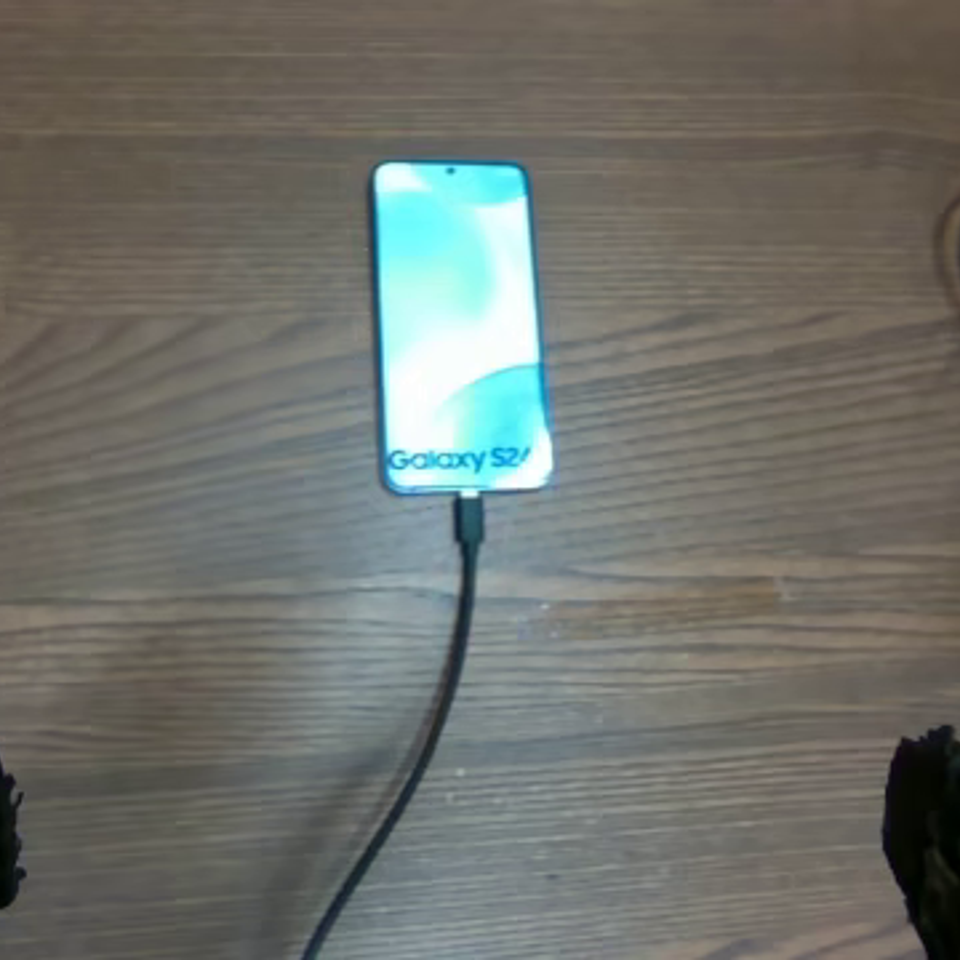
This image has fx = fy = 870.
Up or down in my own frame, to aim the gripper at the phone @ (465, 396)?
Move down.
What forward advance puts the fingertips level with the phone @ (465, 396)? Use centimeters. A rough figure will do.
Looks like 30 centimeters.
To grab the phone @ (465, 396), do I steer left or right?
Right, that's it.
